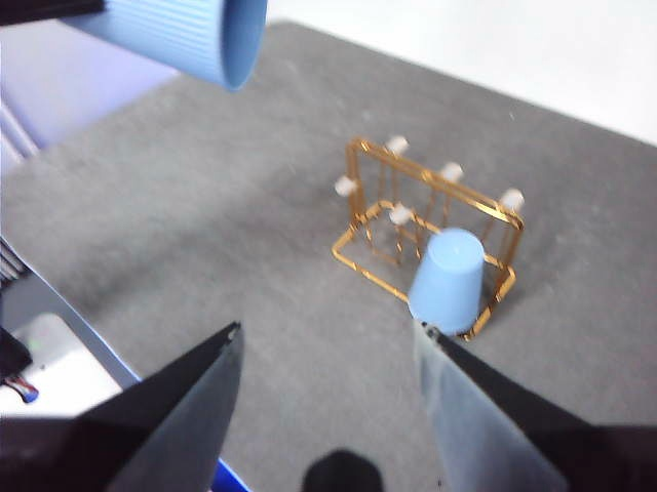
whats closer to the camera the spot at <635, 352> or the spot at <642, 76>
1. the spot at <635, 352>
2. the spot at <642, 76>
1
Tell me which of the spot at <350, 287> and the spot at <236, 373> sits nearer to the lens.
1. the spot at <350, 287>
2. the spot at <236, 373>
2
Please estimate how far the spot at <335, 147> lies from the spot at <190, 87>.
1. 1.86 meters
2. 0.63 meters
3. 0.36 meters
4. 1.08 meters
3
